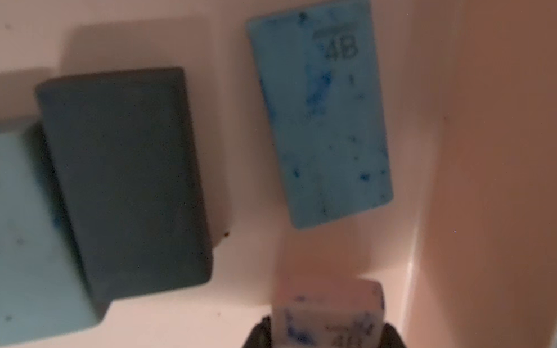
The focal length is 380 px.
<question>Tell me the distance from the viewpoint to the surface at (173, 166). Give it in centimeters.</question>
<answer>8.3 cm from the camera.</answer>
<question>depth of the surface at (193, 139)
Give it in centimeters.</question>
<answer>It's about 8.7 cm away.</answer>
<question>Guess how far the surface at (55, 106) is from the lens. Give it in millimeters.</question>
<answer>The camera is 75 mm from the surface at (55, 106).</answer>
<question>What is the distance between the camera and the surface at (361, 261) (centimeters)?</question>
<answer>That's 11.0 cm.</answer>
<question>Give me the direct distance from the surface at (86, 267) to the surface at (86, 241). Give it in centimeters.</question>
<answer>Best guess: 0.6 cm.</answer>
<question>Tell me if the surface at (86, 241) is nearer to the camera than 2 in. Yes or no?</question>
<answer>no</answer>
